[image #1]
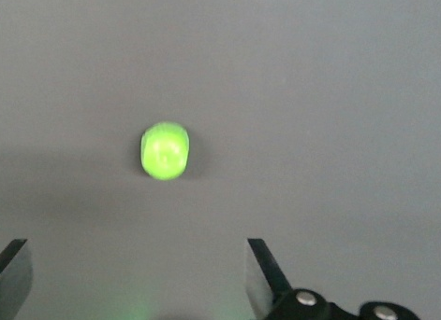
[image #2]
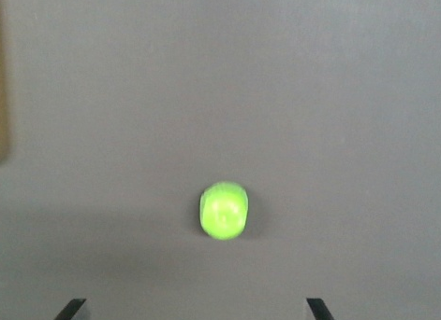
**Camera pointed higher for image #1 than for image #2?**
no

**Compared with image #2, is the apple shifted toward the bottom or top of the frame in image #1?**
top

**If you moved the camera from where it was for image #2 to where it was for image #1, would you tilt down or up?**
down

